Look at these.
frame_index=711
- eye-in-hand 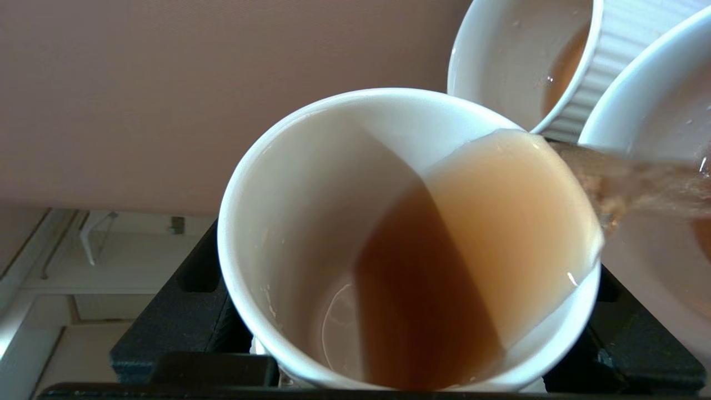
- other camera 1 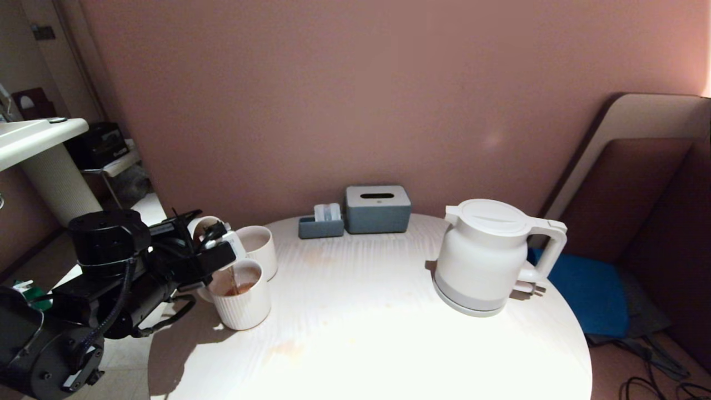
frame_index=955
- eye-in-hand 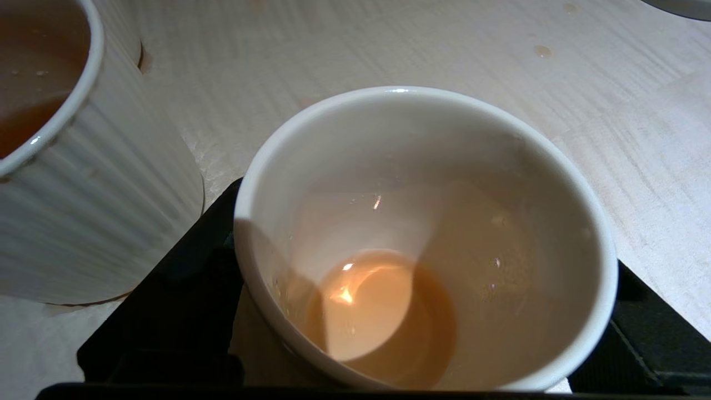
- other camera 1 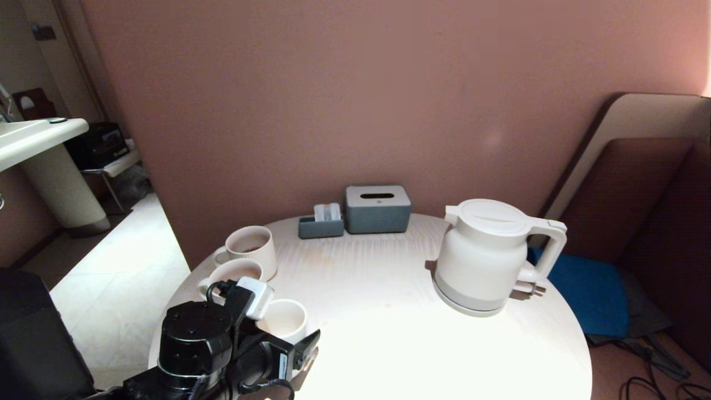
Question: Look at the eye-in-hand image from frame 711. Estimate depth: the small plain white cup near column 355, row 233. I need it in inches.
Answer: 5.6 inches, roughly.

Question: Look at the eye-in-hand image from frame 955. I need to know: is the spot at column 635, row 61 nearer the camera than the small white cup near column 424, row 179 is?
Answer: No

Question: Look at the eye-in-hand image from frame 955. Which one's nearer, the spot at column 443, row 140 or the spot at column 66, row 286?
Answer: The spot at column 443, row 140, it seems.

